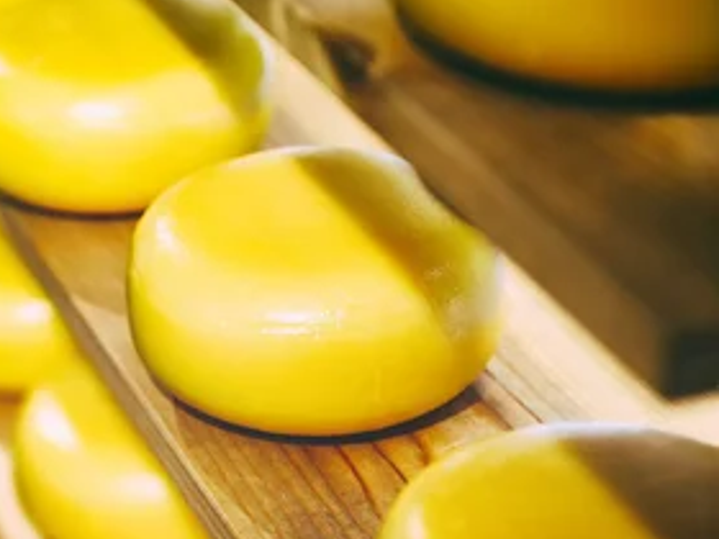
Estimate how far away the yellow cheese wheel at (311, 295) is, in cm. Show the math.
Endpoints: (127, 295), (497, 295)
Physical size: about 20.0 cm
Size in the image = 497 - 127 = 370 px
Focal length: about 1820 px
Distance = focal length * physical size / size in the image = 1820 * 20.0 / 370 = 98.4 cm
